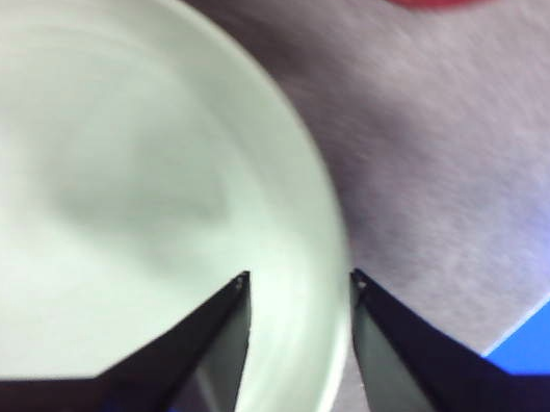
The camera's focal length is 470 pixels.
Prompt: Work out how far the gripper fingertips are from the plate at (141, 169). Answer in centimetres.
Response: 7.1 cm

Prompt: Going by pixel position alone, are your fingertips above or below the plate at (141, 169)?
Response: below

